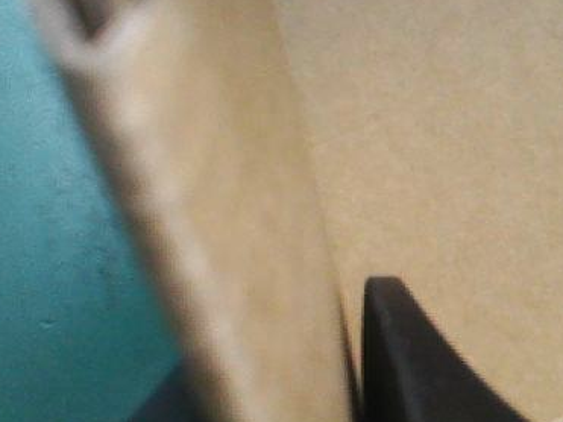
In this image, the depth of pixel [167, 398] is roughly 86 mm.
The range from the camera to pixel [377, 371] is 100 mm.
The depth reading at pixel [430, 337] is 96 mm.
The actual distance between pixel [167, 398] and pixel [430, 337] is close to 33 mm.
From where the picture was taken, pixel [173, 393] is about 87 mm away.
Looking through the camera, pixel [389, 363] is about 92 mm away.
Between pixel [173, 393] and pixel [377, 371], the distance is 28 mm.
